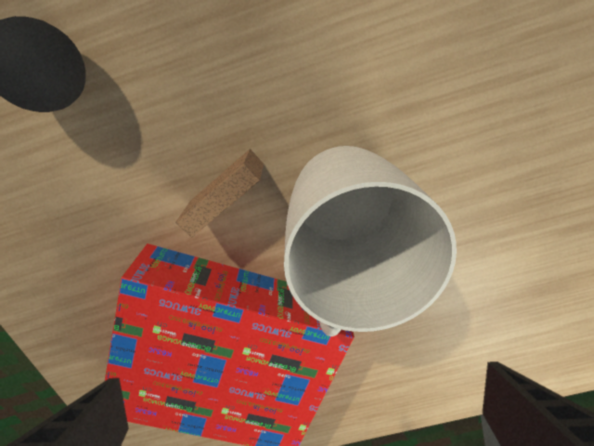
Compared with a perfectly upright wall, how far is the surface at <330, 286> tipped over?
2°
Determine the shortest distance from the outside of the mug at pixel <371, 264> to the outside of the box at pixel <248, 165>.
2.5 centimetres
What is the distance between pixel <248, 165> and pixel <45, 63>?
13.3 centimetres
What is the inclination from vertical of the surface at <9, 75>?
81°
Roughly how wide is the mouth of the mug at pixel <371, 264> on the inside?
9.1 centimetres
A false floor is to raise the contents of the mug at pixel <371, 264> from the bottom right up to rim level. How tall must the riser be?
10.7 centimetres
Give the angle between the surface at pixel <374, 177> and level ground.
89°
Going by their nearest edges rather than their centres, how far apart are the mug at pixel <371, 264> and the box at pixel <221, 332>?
1.6 centimetres
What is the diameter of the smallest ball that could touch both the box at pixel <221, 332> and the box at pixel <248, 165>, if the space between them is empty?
4.3 centimetres
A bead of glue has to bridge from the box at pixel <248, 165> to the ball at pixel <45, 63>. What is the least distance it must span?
10.3 centimetres
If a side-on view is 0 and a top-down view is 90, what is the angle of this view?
65°
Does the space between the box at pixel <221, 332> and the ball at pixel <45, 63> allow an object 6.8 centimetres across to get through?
Yep
